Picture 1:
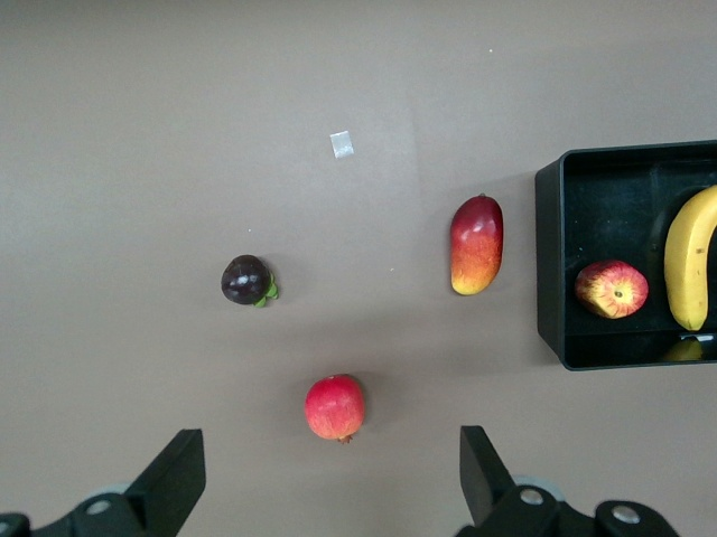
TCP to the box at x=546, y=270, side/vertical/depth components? 23.5 centimetres right, then 3.4 centimetres up, then 37.1 centimetres forward
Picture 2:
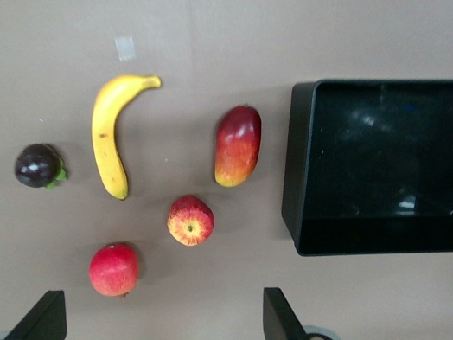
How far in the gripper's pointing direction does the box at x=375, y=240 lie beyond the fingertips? about 32.5 centimetres
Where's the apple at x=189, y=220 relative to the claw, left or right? right
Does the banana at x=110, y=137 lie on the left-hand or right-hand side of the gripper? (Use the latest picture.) left
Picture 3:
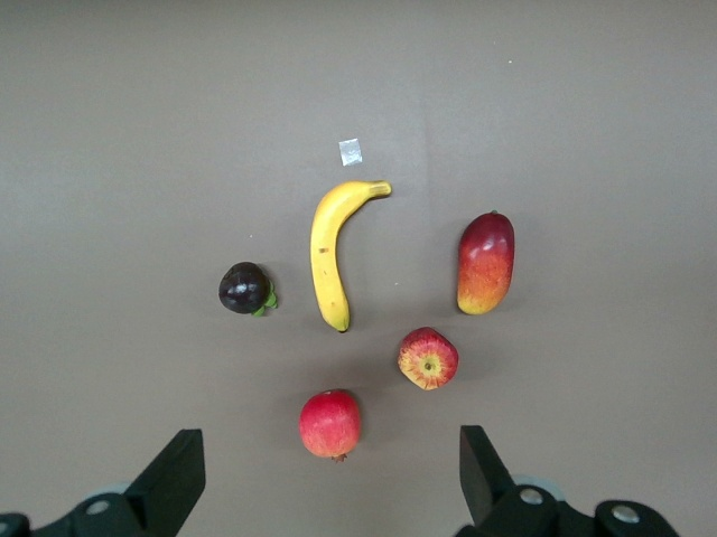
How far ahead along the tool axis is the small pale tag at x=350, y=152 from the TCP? about 38.3 centimetres
